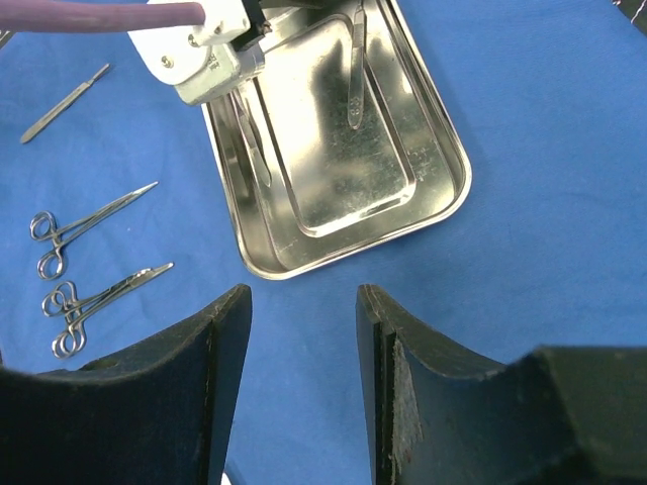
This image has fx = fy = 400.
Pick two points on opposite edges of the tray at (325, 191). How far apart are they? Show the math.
Actual size ~ 15.7 cm
Edges: (218, 166), (433, 85)
Size in the image = sqrt((433 - 218)**2 + (166 - 85)**2) = 230 px
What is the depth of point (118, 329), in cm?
34.9
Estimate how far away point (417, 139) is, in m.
0.291
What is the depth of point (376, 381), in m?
0.102
